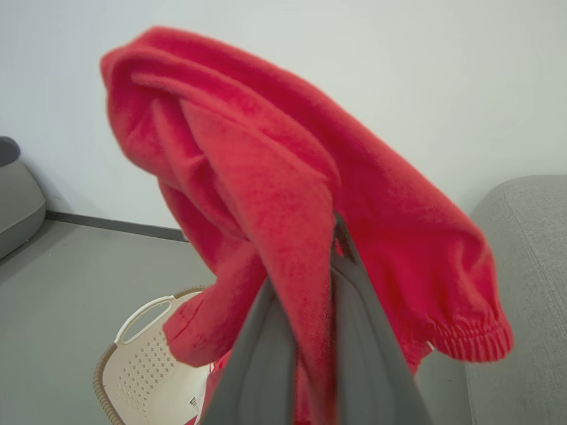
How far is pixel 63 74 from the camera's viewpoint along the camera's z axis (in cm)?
72.5

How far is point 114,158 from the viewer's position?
2.731 ft

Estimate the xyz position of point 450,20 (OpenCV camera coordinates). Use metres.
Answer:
(0.245, -0.282, 0.403)

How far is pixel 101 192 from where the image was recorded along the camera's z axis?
953 mm

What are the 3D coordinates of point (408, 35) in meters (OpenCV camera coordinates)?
(0.194, -0.276, 0.433)

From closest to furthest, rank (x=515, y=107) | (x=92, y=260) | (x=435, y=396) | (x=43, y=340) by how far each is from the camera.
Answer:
(x=515, y=107) → (x=435, y=396) → (x=43, y=340) → (x=92, y=260)

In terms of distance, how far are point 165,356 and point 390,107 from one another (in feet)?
2.035

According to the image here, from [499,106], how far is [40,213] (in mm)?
1326

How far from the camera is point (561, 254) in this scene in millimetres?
279

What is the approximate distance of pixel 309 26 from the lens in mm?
480

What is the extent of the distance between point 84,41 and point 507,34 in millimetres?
818

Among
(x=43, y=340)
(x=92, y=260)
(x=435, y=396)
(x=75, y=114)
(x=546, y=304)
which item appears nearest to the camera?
(x=546, y=304)

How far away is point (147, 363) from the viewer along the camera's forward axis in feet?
1.768

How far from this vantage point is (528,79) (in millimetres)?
402

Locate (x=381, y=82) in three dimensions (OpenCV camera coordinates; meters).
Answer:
(0.167, -0.222, 0.485)

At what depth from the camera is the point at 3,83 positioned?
81.8 centimetres

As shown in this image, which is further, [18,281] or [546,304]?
[18,281]

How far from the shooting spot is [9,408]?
56.5 centimetres

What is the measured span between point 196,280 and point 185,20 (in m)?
0.596

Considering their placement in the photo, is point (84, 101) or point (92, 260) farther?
point (92, 260)

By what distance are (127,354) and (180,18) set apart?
61.2cm

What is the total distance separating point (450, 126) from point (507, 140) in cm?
9.3

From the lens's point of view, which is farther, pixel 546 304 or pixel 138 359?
pixel 138 359
